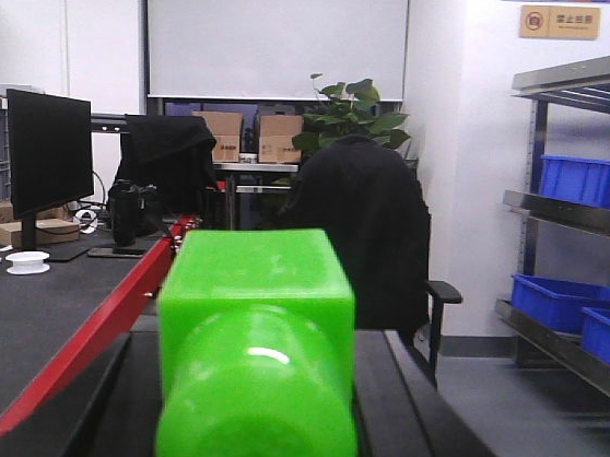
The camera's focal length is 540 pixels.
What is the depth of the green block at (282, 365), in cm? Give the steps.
Actual span ≈ 3.1 cm
Opposite edges: (161, 365), (353, 365)
Span in pixels = 353 - 161 = 192 px
Distance = focal length × actual span / span in pixels = 540 × 3.1 / 192 = 8.7 cm
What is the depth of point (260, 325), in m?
0.082
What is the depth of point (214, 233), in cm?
11.9
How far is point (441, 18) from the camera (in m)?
2.929
